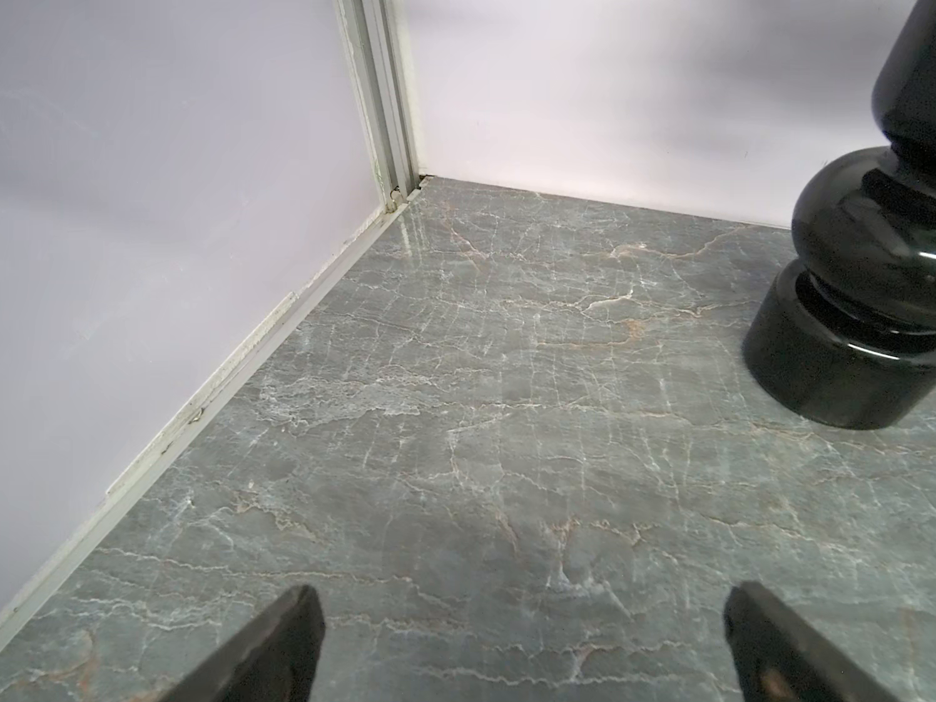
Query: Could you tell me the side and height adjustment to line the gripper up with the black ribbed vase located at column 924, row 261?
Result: Approximately 16.4 cm right and 4.8 cm up.
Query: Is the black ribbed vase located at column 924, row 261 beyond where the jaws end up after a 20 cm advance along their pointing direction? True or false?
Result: false
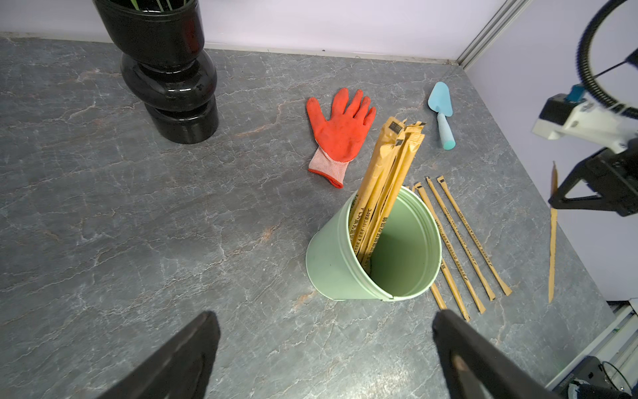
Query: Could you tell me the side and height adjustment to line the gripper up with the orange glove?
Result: Approximately 3.6 cm right and 0.2 cm up.
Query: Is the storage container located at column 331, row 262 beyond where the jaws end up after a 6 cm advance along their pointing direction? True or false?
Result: true
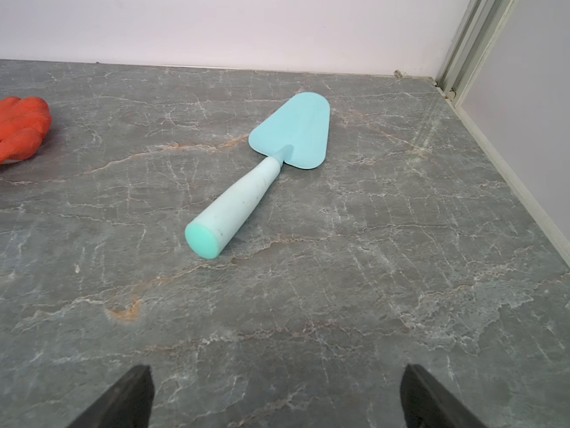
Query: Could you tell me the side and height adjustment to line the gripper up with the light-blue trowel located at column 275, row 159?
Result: Approximately 0.1 cm left and 2.0 cm up.
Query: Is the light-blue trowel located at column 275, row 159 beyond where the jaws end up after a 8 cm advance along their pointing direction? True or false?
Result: true
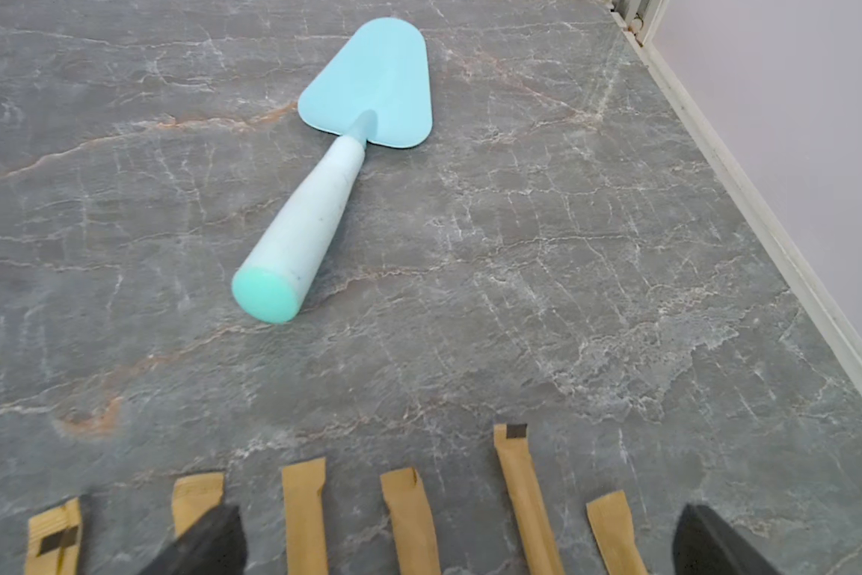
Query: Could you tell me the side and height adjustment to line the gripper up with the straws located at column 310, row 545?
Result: Approximately 4.5 cm left and 5.8 cm down.
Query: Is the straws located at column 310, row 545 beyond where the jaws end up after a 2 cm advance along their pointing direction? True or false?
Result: true
